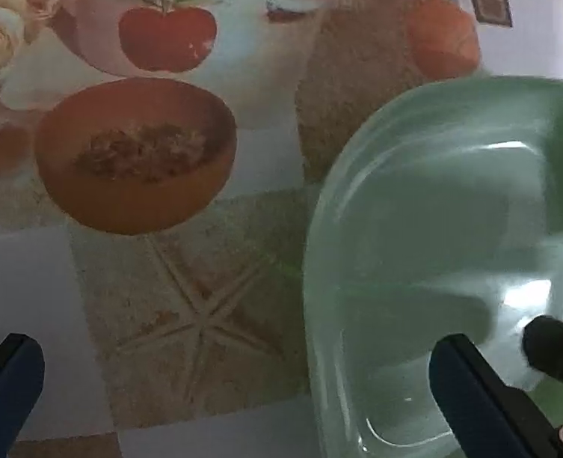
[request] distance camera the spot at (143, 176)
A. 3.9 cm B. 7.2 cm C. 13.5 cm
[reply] C
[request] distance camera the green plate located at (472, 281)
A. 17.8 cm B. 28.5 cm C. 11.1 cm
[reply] A
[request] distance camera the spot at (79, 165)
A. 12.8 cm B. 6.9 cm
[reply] A
